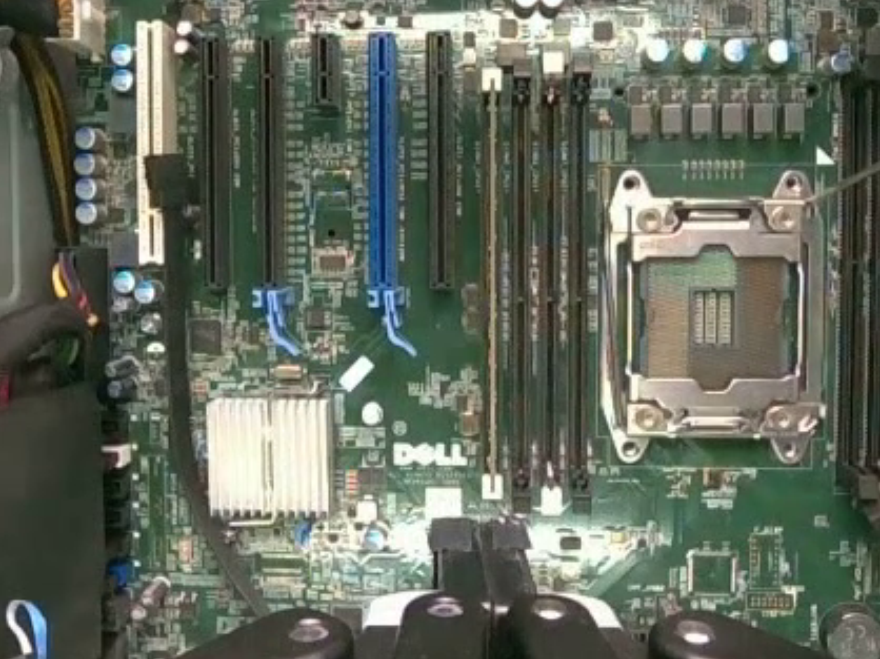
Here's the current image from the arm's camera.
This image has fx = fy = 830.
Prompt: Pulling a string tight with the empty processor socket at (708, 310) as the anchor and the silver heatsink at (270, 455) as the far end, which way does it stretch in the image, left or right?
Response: Left.

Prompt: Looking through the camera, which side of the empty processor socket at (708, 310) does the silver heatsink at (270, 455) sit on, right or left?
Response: Left.

